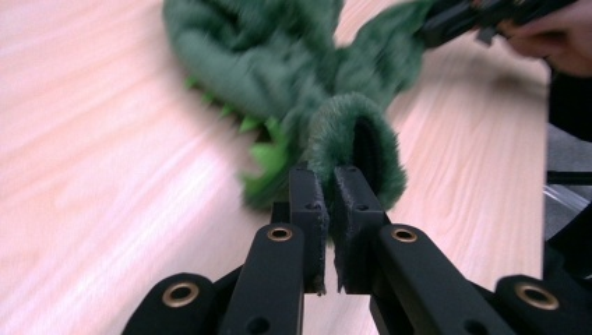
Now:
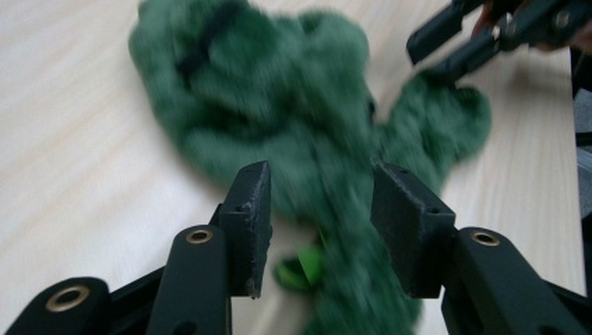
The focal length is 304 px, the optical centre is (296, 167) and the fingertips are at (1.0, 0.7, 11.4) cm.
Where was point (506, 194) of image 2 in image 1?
[478, 178]
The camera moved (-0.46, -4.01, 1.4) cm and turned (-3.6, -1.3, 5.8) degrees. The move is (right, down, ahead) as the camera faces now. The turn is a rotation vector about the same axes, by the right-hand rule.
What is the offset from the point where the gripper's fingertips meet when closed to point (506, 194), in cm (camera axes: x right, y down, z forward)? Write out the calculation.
Same point in image 1: (478, 178)
Lens distortion: small
Without the rotation = (478, 178) rotated by (3.6, 1.3, -5.8) degrees = (487, 140)
Shift in y = 140 − 194 = -54 px
Pixels from centre = 140 − 167 = -27 px
Depth = (focal length × move down − pixels from centre × move ahead) / shift = (304 × (-4.01) − (-27) × 1.4) / (-54) = (-1219.04 − (-37.8)) / (-54) = -1181.24 / (-54) = 21.9 cm
Right of the camera ≈ 15.3 cm
Down from the camera ≈ 2.0 cm
Offset = (right, down, depth) − fingertips = (15.3, 2.0, 21.9) − (1.0, 0.7, 11.4) = (14.3, 1.3, 10.5) cm
Between the fingers? no
